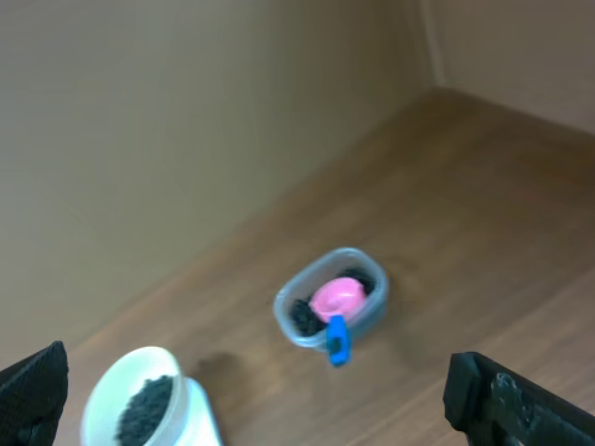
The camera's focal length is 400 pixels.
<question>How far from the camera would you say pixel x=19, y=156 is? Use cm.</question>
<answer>The camera is 62.9 centimetres from pixel x=19, y=156.</answer>
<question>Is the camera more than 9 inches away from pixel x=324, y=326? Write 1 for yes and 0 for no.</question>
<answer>1</answer>
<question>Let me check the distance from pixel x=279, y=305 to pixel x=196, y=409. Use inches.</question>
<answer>Close to 7.8 inches.</answer>
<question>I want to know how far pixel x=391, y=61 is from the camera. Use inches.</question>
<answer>About 33.8 inches from the camera.</answer>
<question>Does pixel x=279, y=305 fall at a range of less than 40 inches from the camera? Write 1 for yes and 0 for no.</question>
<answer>1</answer>
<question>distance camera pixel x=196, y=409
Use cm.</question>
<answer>Depth: 58.8 centimetres.</answer>
